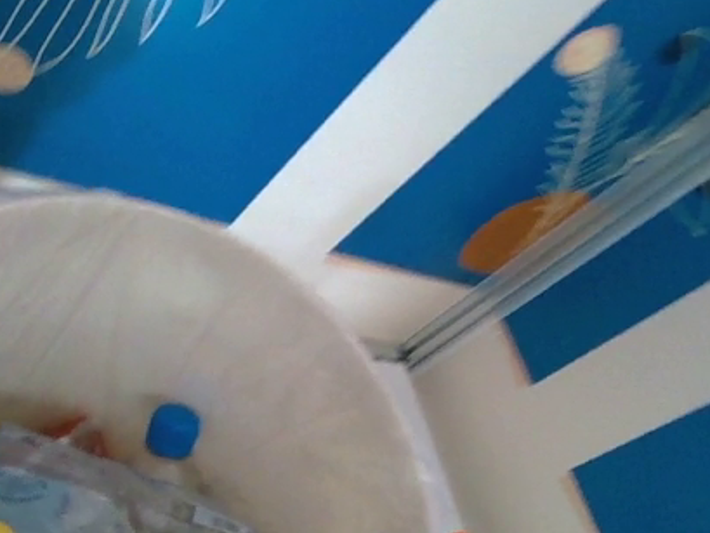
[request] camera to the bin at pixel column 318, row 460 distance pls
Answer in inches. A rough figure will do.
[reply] Roughly 15 inches
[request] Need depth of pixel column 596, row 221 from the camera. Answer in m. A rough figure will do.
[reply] Roughly 0.79 metres
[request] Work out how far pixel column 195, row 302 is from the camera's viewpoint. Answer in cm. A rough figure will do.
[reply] Roughly 38 centimetres
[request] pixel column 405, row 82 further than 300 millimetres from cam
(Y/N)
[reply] Y
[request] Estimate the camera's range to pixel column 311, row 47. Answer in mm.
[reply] Roughly 492 millimetres
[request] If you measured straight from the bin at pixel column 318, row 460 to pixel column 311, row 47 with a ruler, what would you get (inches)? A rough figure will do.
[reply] Roughly 11 inches
